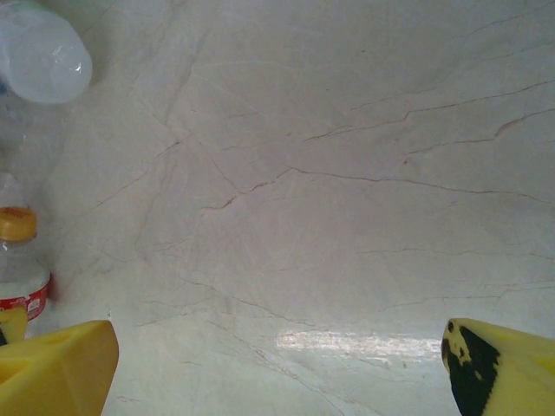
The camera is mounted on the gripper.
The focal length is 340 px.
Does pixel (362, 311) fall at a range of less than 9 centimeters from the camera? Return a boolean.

False

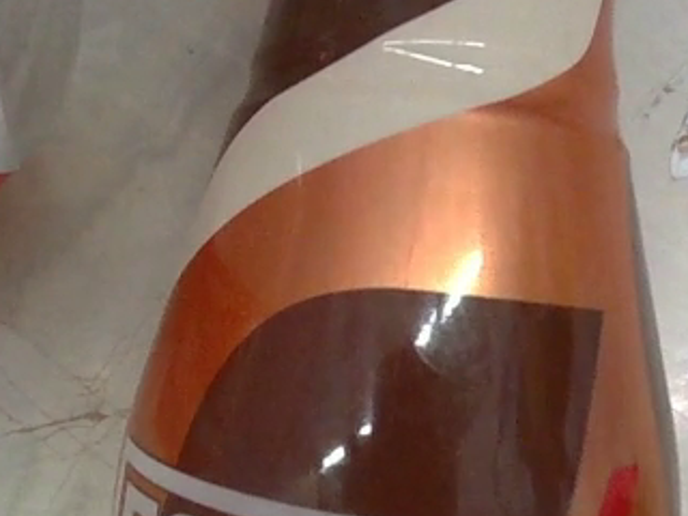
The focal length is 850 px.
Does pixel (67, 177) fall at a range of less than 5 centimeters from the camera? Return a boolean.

False

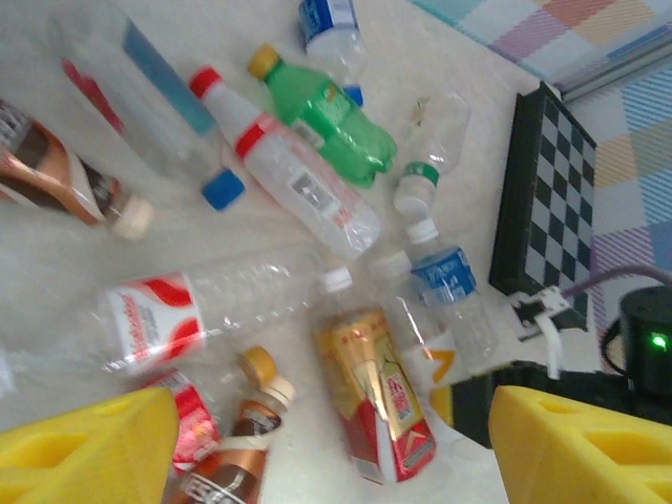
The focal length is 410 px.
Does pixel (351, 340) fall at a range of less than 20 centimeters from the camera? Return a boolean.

False

